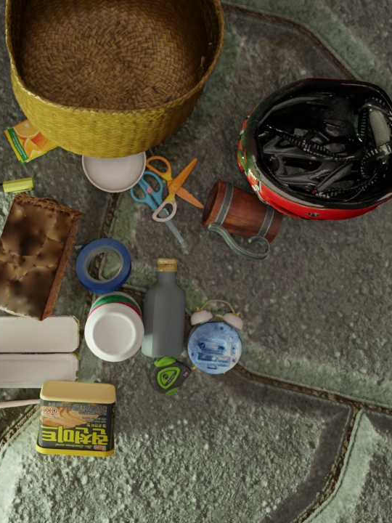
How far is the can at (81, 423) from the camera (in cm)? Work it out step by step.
Endpoints: (39, 418), (114, 418)
Physical span ≈ 12.4 cm
Apparent span = 114 - 39 = 75 px
Focal length ≈ 670 px
Distance = focal length · physical span / apparent span = 670 · 12.4 / 75 = 110.8 cm
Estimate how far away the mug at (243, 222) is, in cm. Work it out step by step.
Endpoints: (206, 204), (274, 238)
Physical span ≈ 12.3 cm
Apparent span = √((274 - 206)² + (238 - 204)²) = 76 px
Distance = focal length · physical span / apparent span = 670 · 12.3 / 76 = 108.4 cm
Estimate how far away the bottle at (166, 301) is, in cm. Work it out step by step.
Endpoints: (166, 257), (162, 357)
Physical span ≈ 16.7 cm
Apparent span = √((166 - 162)² + (357 - 257)²) = 100 px
Distance = focal length · physical span / apparent span = 670 · 16.7 / 100 = 111.9 cm
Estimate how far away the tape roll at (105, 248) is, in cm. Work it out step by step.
Endpoints: (75, 265), (131, 265)
Physical span ≈ 9.3 cm
Apparent span = 131 - 75 = 56 px
Distance = focal length · physical span / apparent span = 670 · 9.3 / 56 = 111.3 cm
